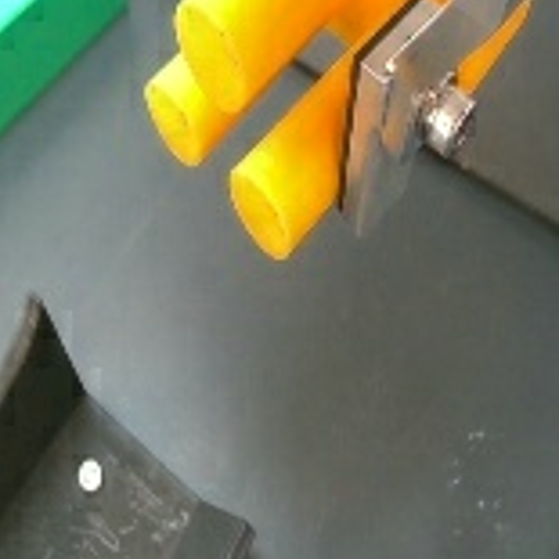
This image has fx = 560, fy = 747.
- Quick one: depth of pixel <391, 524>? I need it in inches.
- 10.4 inches
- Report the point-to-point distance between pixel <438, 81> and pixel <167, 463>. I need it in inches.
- 8.3 inches
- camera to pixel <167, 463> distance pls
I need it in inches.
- 10.7 inches
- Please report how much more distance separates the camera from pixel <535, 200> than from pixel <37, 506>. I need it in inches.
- 2.7 inches
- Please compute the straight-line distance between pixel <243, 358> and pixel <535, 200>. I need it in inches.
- 7.1 inches
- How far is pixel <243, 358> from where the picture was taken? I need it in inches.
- 11.6 inches
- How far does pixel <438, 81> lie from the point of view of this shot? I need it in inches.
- 4.0 inches
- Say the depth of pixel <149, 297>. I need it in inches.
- 12.0 inches
